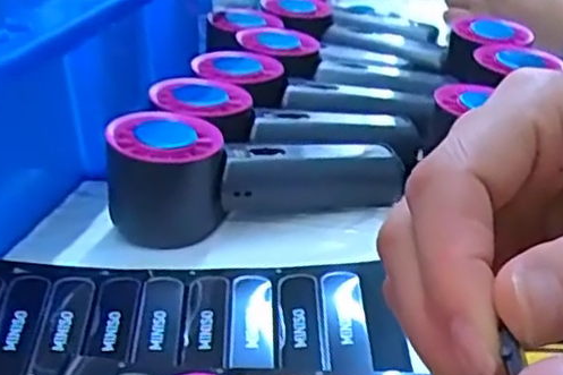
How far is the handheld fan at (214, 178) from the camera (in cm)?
40.0
